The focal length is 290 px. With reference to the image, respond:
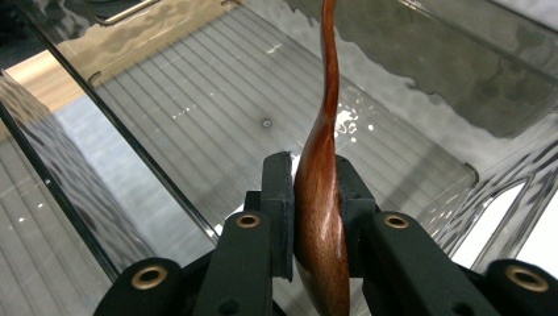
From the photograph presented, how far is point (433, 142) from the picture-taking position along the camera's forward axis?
0.646 ft

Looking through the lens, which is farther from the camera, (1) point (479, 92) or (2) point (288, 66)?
(2) point (288, 66)

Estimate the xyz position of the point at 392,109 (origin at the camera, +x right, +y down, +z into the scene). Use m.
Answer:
(0.082, -0.035, 0.207)

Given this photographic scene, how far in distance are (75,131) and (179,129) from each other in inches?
2.86

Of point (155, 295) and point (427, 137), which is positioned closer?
point (155, 295)

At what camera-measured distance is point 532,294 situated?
0.170ft

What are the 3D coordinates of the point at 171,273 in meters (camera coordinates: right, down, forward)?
(-0.022, 0.024, 0.059)

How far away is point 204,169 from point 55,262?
9.7 centimetres

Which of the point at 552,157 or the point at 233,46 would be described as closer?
the point at 552,157

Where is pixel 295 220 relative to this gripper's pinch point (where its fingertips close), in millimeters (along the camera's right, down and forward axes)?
(-5, 10, -32)

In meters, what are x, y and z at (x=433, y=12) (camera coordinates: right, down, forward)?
(0.081, -0.077, 0.149)

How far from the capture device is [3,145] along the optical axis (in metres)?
0.192

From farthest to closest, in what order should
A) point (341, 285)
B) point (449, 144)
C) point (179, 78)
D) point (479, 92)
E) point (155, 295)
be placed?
point (179, 78)
point (449, 144)
point (479, 92)
point (341, 285)
point (155, 295)

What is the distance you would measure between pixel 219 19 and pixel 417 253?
9.97 inches

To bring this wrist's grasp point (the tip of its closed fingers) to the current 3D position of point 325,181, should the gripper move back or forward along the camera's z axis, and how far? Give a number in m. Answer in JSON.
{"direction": "back", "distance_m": 0.032}

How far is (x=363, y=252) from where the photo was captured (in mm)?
75

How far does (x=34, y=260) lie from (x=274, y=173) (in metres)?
0.161

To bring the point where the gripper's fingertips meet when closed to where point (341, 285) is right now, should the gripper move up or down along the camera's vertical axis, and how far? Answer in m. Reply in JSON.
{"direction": "down", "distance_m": 0.025}

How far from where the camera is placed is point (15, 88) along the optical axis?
166 millimetres

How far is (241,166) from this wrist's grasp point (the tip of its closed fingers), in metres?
0.082

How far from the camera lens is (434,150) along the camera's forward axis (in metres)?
0.194

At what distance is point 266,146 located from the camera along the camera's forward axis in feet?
0.640

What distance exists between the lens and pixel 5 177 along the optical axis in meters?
0.182

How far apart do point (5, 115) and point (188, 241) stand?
0.102 meters

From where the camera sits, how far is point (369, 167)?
188 millimetres

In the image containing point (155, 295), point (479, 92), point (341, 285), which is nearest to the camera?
point (155, 295)

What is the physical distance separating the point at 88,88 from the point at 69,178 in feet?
0.383
